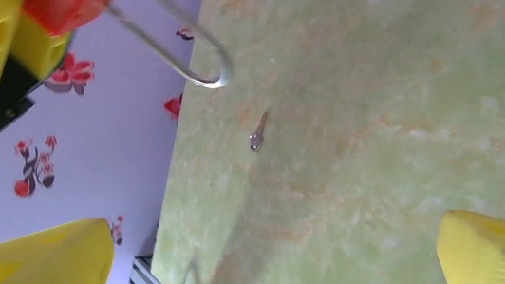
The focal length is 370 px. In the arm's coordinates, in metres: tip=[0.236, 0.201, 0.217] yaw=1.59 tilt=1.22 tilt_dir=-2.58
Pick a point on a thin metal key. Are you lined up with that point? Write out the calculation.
Thin metal key: at (257, 139)
Where the gripper would land if it went straight down: right of the picture
Error right in the picture: about -0.303 m
Error up in the picture: about 0.161 m
Picture right, in the arm's axes = (cos(yaw), sin(yaw)) = (cos(1.59), sin(1.59)) = (-0.019, 1.000)
Picture up, in the arm's axes = (-sin(yaw), cos(yaw)) = (-1.000, -0.019)
Move = error right * picture right + error up * picture up = -0.303 * (-0.019, 1.000) + 0.161 * (-1.000, -0.019) = (-0.155, -0.306) m
Target = tip + move = (0.236, 0.201) + (-0.155, -0.306) = (0.081, -0.105) m
Distance to move = sqrt((-0.155)^2 + (-0.306)^2) = 0.343 m
Lined up (within 0.02 m)? 0.343 >= 0.02, so no
